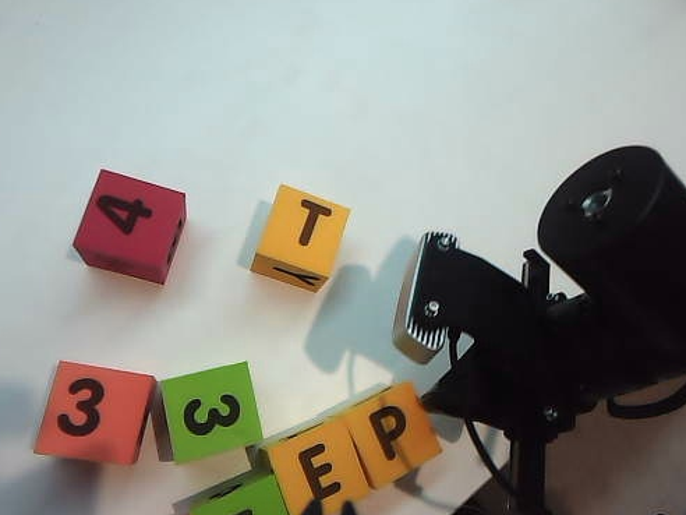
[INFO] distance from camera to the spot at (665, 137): 57.0 centimeters.
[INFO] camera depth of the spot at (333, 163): 48.9 centimeters.
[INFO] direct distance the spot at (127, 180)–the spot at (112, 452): 16.0 centimeters.
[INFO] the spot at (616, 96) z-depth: 56.9 centimeters.
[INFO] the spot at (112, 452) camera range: 36.0 centimeters.
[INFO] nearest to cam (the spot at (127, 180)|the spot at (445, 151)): The spot at (127, 180).
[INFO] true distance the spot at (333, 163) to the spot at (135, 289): 17.0 centimeters.
